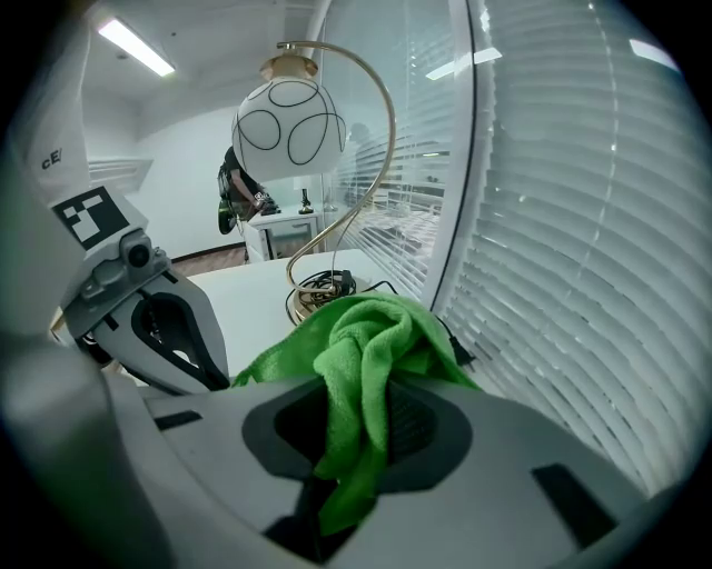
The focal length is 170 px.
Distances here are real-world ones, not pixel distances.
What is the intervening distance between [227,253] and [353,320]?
3.458 m

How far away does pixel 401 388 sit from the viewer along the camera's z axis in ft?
0.239

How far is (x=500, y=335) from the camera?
19.6 centimetres

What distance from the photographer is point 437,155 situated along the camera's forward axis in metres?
0.231

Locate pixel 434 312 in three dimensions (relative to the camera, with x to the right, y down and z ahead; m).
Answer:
(0.143, 0.053, 0.300)

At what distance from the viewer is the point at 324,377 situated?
8.0 cm

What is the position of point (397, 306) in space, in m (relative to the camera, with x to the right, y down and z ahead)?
(0.023, 0.013, 0.099)

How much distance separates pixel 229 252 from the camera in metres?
2.604

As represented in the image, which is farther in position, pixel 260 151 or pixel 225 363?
pixel 260 151

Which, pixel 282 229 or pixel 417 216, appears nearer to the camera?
pixel 417 216

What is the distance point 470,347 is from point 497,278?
0.119 metres

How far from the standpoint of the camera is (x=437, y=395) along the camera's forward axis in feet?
0.201

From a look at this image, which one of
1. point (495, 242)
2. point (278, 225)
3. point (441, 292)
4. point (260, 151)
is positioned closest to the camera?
point (260, 151)

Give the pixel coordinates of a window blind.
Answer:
(579, 222)

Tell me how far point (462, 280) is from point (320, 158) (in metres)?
0.266

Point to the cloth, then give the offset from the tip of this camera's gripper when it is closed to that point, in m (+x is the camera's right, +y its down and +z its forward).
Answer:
[367, 345], offset (0.012, -0.020, -0.018)

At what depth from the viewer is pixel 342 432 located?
7.2cm

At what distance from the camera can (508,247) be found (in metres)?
0.170

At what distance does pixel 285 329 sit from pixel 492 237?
1.122 feet
